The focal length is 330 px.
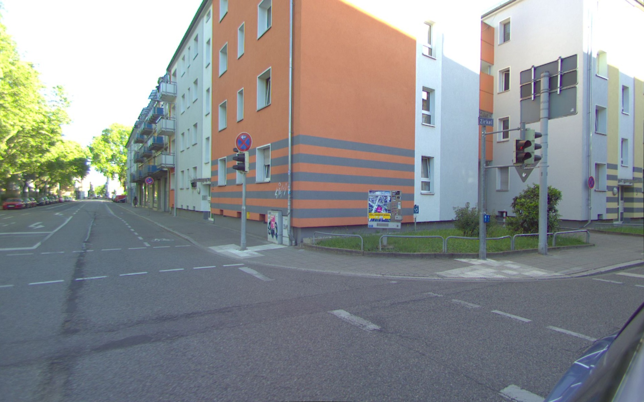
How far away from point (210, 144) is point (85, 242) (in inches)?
354

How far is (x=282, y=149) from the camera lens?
448 inches

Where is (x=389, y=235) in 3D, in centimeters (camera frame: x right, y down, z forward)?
(235, 119, 1085)

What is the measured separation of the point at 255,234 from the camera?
13239 mm

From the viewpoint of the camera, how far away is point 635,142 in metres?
18.4

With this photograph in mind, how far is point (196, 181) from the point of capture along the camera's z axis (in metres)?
21.2

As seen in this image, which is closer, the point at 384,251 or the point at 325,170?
the point at 384,251

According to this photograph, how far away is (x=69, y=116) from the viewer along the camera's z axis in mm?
43927

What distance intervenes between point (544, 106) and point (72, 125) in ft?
177

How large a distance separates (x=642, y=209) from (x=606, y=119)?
19.5ft

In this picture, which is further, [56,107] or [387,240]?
[56,107]

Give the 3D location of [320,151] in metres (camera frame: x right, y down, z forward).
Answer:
(0.08, -1.44, 10.83)

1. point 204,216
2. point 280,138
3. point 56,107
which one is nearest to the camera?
point 280,138

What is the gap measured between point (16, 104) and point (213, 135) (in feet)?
104

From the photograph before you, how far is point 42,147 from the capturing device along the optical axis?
4619 centimetres

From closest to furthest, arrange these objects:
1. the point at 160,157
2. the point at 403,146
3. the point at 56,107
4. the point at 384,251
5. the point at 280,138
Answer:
the point at 384,251
the point at 280,138
the point at 403,146
the point at 160,157
the point at 56,107

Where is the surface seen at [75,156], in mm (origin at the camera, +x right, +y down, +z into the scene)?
(-53095, -8644, 72991)

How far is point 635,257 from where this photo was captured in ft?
30.0

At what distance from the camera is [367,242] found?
9386mm

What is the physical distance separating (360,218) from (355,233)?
25.6 inches

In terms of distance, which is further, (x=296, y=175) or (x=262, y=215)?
(x=262, y=215)

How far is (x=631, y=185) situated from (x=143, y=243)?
24.8 meters

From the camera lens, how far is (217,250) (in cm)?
1002
